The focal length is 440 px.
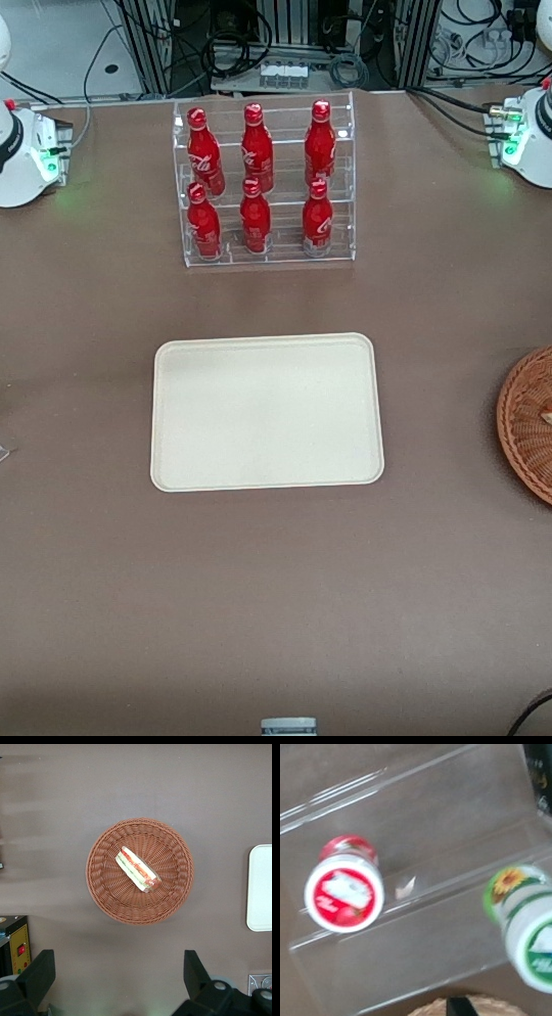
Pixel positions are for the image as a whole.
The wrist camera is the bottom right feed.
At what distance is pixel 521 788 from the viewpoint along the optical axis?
0.47m

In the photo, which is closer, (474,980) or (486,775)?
(486,775)

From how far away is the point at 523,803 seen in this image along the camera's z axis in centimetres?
47.4

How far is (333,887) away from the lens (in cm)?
30.6

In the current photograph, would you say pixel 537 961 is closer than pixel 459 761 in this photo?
Yes

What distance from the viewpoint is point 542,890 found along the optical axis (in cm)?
29.1

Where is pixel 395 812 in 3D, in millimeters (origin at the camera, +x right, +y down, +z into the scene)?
(-22, -71, 463)

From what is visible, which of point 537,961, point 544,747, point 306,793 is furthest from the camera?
point 306,793

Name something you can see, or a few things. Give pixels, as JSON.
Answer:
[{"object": "clear acrylic stepped display stand", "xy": [433, 814]}]

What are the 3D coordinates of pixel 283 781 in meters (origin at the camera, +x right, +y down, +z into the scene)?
(-0.137, -0.103, 0.441)

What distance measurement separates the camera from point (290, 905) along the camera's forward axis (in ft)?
1.59

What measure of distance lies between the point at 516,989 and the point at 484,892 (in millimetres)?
245

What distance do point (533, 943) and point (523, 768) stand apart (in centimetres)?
25.1

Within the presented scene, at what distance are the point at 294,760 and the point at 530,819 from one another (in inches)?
9.93

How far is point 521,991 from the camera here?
55.1cm

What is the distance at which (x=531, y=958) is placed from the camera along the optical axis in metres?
0.27

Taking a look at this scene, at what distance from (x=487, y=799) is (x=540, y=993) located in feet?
0.79

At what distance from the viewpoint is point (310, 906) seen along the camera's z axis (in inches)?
12.15
